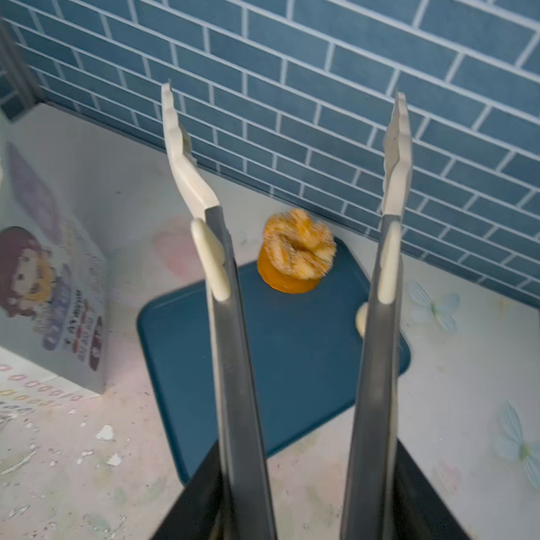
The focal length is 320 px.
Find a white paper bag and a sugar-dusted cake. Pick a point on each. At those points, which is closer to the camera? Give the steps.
White paper bag: at (2, 277), depth ~ 27.5 cm
Sugar-dusted cake: at (297, 252), depth ~ 50.4 cm
Depths: 27.5 < 50.4
Answer: white paper bag
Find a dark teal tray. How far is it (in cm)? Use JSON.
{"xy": [292, 366], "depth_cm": 50.2}
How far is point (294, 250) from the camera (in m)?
0.505
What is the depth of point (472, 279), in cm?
66.6
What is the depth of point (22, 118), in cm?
67.1
